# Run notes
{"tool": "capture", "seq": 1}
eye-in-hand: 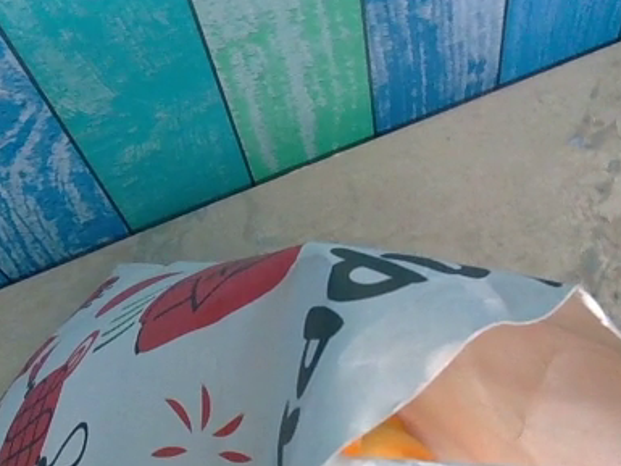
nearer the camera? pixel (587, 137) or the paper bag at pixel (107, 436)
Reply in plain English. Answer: That's the paper bag at pixel (107, 436).
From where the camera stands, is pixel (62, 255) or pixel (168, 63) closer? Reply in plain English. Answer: Pixel (168, 63) is nearer the lens.
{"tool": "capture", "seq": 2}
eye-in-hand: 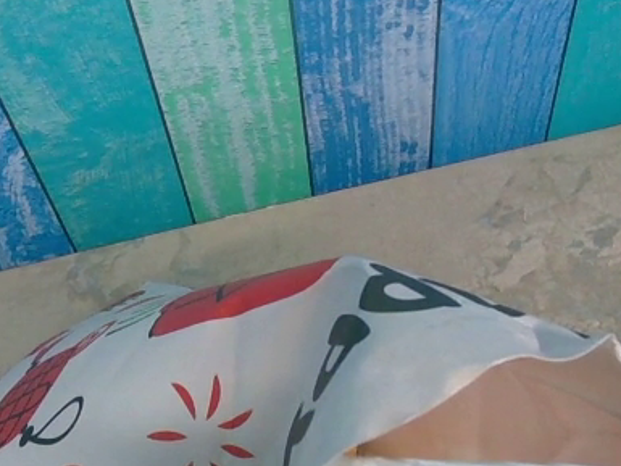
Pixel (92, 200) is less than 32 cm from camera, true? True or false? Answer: False
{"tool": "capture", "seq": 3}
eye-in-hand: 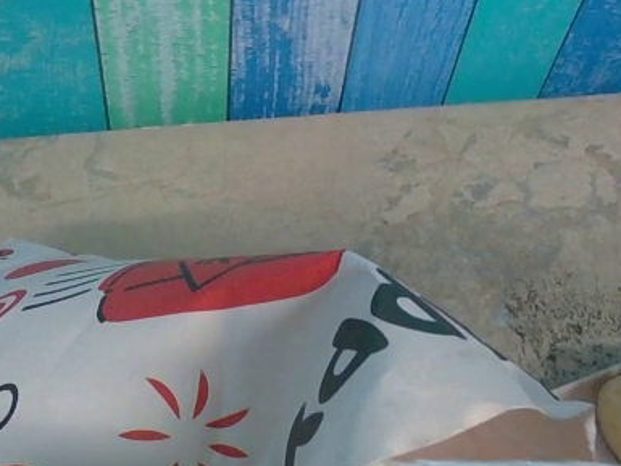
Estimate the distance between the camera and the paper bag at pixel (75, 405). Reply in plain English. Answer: Approximately 13.7 cm.
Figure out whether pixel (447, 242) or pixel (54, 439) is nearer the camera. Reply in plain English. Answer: Looks like pixel (54, 439).
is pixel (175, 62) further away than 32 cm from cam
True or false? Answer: True
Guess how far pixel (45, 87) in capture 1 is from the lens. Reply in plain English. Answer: It's roughly 34.8 cm from the lens.
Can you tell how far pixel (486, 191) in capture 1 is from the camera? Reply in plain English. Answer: Maybe 40.5 cm.
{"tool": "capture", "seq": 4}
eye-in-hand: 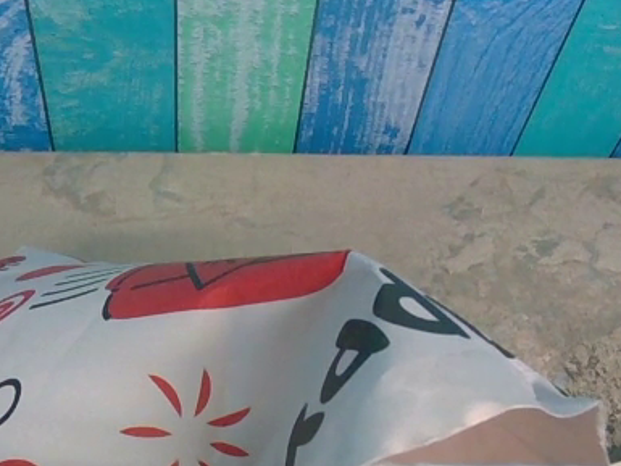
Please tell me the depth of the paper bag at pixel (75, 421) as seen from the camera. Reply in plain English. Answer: 14.7 cm.
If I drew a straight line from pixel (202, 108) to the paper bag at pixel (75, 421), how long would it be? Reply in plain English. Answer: They're about 36.2 cm apart.
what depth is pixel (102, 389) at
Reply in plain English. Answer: The camera is 15.4 cm from pixel (102, 389).
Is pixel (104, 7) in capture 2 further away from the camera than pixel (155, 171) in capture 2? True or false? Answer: False
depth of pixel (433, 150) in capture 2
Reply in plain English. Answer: Estimated at 49.8 cm.
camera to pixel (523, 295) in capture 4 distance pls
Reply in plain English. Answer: 43.4 cm.
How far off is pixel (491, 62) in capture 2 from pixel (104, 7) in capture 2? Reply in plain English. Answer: My estimate is 26.1 cm.
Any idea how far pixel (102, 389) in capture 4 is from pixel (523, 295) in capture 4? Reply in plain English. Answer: 34.2 cm
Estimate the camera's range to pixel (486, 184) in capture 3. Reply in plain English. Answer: Roughly 48.8 cm.
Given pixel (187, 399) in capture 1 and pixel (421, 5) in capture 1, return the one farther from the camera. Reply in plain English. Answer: Pixel (421, 5) in capture 1 is farther.
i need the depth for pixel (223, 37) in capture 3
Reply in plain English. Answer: It's 46.9 cm away.
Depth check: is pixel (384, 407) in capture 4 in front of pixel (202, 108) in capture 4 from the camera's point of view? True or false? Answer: True
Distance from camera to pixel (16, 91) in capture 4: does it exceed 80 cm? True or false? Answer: False
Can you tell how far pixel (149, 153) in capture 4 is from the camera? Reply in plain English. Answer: Pixel (149, 153) in capture 4 sits about 47.6 cm away.
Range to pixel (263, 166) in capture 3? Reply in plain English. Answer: Depth: 46.9 cm.
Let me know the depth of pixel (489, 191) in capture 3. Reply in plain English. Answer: It's roughly 48.4 cm from the lens.
